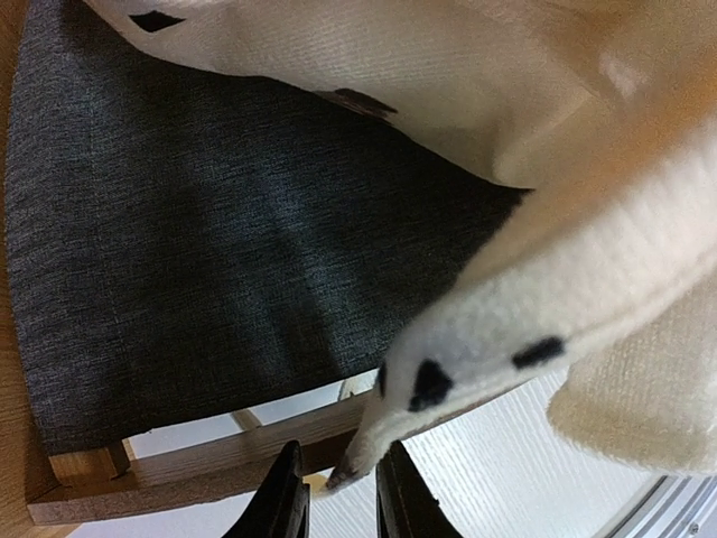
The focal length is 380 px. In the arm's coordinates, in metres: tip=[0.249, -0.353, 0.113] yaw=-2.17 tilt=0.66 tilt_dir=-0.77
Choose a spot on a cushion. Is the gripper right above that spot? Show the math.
Cushion: at (227, 241)
Spot straight below the gripper: (342, 449)
Offset right in the picture ≈ -0.041 m
Offset up in the picture ≈ 0.071 m
Picture right, in the arm's axes = (cos(yaw), sin(yaw)) = (cos(-2.17), sin(-2.17)) = (-0.564, -0.826)
Picture up, in the arm's axes = (-sin(yaw), cos(yaw)) = (0.826, -0.564)
Move = offset right * picture right + offset up * picture up = -0.041 * (-0.564, -0.826) + 0.071 * (0.826, -0.564) = (0.082, -0.006) m
New position = tip + move = (0.249, -0.353) + (0.082, -0.006) = (0.331, -0.359) m
Length of the move = sqrt(0.082^2 + (-0.006)^2) = 0.082 m
Lined up (within 0.02 m)? 0.082 >= 0.02, so no
